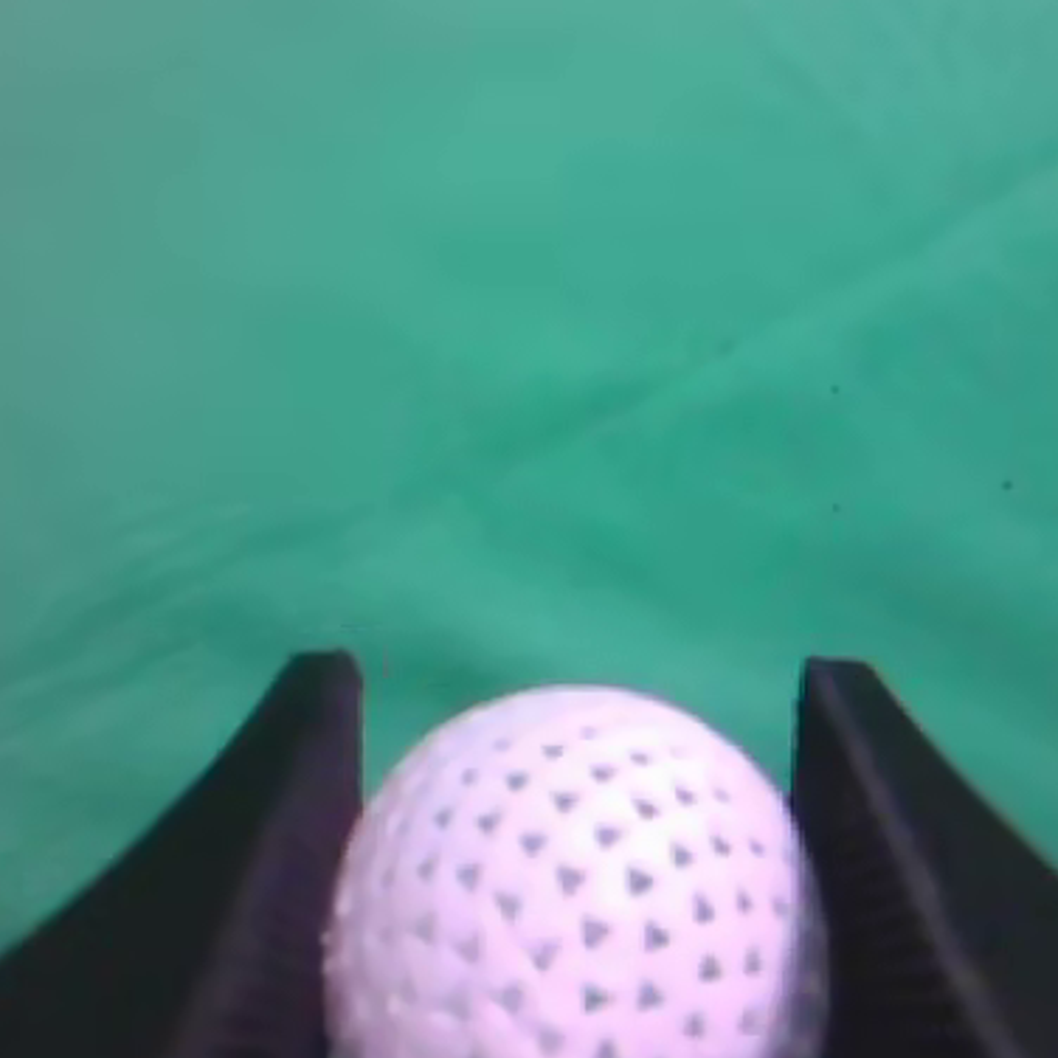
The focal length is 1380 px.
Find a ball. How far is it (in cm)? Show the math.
Position in the image: (578, 932)
Edges: (333, 907), (817, 907)
Size in pixels = 817 - 333 = 484 px
True size ~ 3.4 cm
Distance from the camera = focal length * true size / size in pixels = 1380 * 3.4 / 484 = 9.7 cm
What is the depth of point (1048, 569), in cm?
20.5
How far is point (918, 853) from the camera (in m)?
0.09
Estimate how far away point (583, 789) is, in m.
0.10
